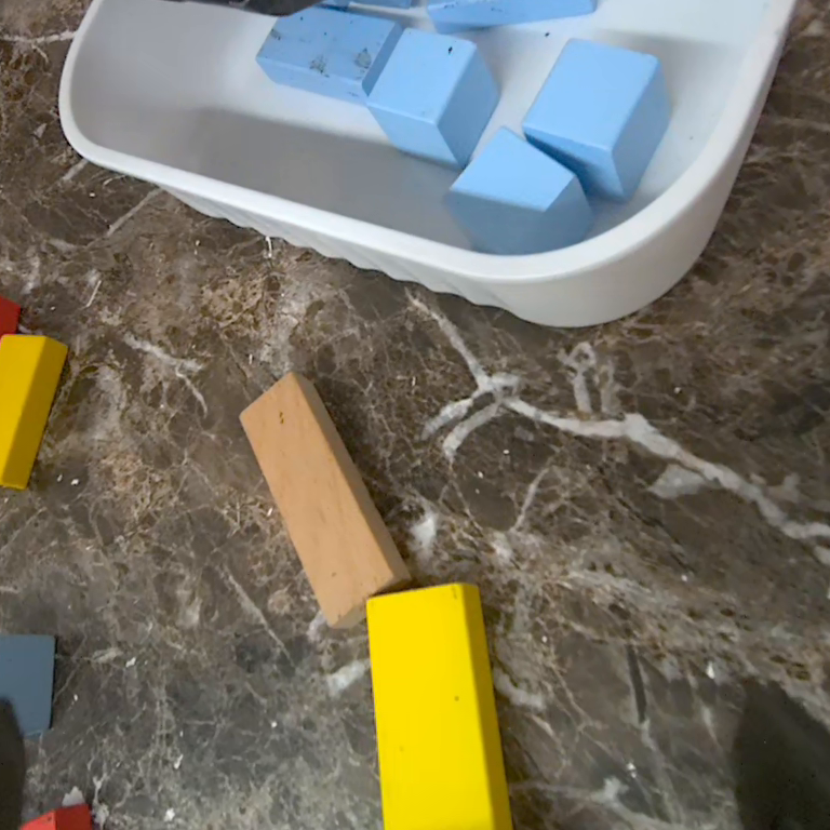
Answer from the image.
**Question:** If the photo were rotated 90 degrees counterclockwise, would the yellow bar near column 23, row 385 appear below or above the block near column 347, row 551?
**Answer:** Below.

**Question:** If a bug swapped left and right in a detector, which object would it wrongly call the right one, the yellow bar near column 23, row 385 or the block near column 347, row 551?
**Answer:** The yellow bar.

